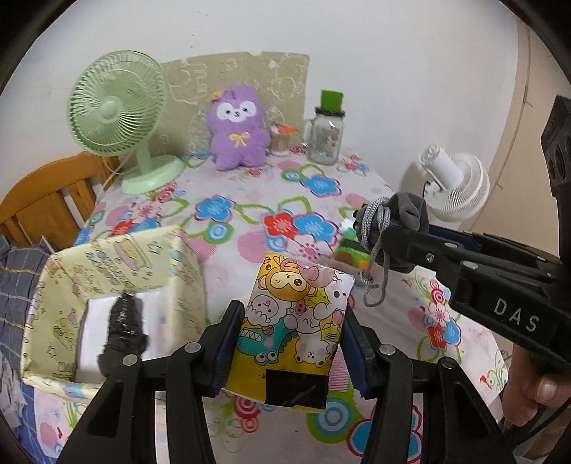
From this vantage point, how far off is the point at x=146, y=372?
A: 190 mm B: 62 mm C: 108 mm D: 335 mm
B: 62 mm
Tell me the distance between the camera and the point at x=335, y=419.
A: 160 mm B: 491 mm C: 281 mm
A: 160 mm
Can you tell how far the point at x=334, y=262 is from the camera?
A: 271 mm B: 530 mm
A: 271 mm
what's the real distance the point at x=334, y=262 to the point at x=211, y=335
A: 141 mm B: 208 mm
B: 208 mm
